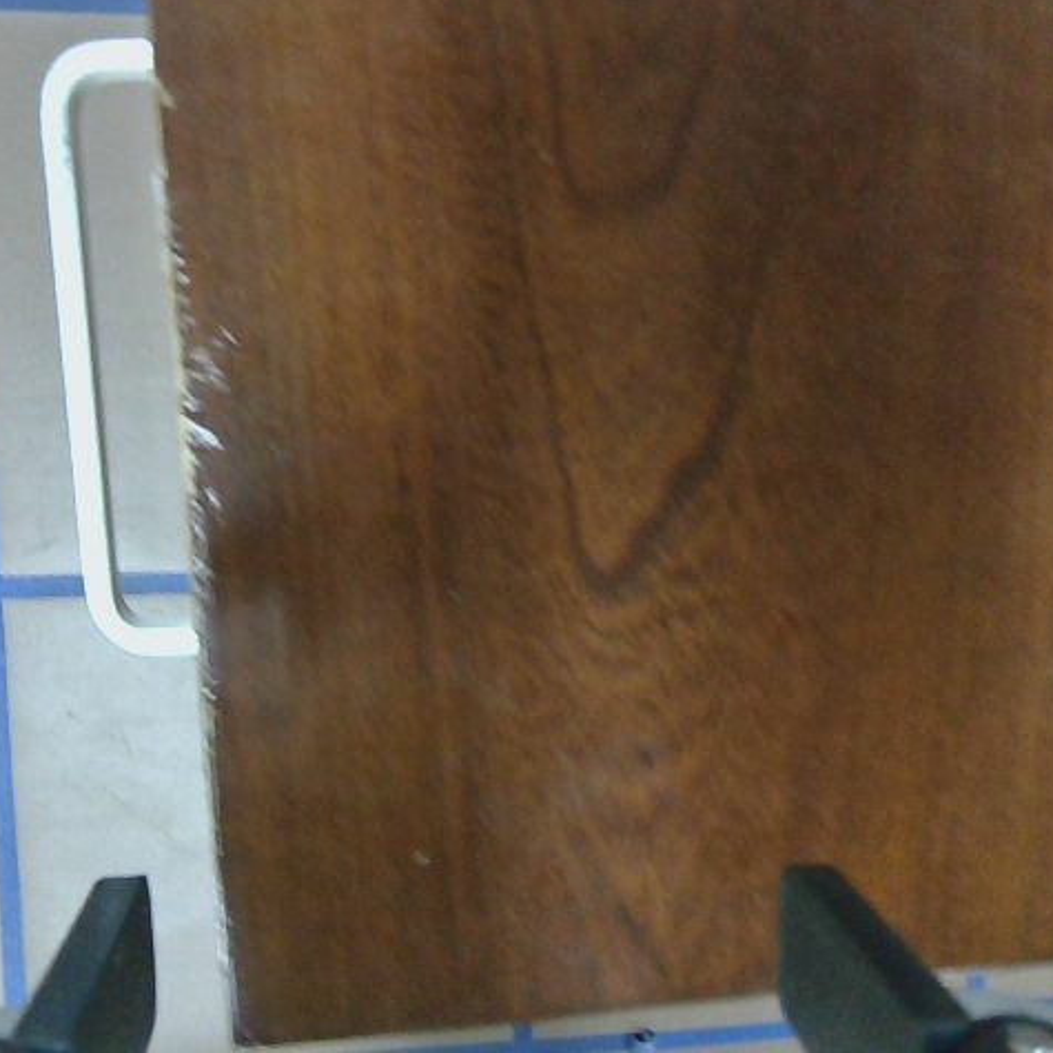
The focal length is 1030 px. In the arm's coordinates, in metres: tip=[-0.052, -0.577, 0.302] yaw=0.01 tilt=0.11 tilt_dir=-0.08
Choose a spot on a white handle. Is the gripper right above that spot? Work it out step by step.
White handle: at (98, 60)
Where the gripper would land: (391, 715)
Gap right in the picture ~ -0.070 m
Gap up in the picture ~ 0.167 m
Picture right, in the arm's axes = (cos(yaw), sin(yaw)) = (cos(0.01), sin(0.01)) = (1.000, 0.010)
Picture up, in the arm's axes = (-sin(yaw), cos(yaw)) = (-0.010, 1.000)
Move = gap right * picture right + gap up * picture up = -0.070 * (1.000, 0.010) + 0.167 * (-0.010, 1.000) = (-0.072, 0.166) m
Target = tip + move = (-0.052, -0.577) + (-0.072, 0.166) = (-0.124, -0.411) m
Length of the move = sqrt((-0.072)**2 + 0.166**2) = 0.181 m
Lined up (within 0.02 m)? 0.181 >= 0.02, so no
